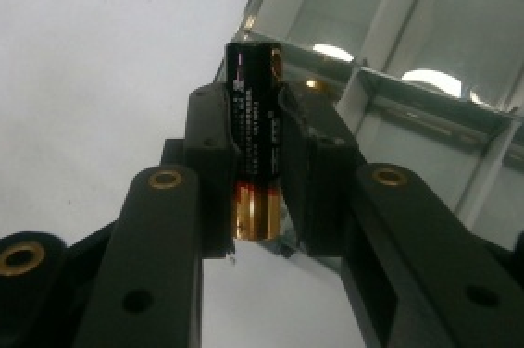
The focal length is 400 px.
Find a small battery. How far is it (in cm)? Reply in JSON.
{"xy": [252, 58], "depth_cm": 9.1}
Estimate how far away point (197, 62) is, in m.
0.216
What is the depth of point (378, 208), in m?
0.065
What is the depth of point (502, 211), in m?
0.146
